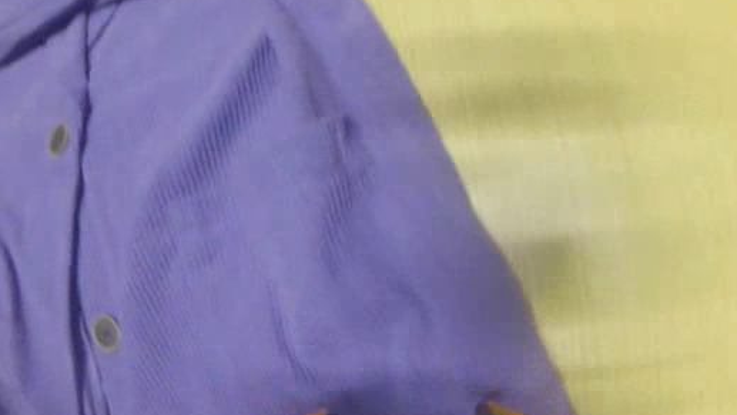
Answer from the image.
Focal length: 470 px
The surface at <585, 147> lies at roughly 6.7 inches from the camera.
Measured from the camera, the surface at <625, 60> is 6.7 inches away.
The surface at <559, 87> has a depth from the camera of 6.9 inches.
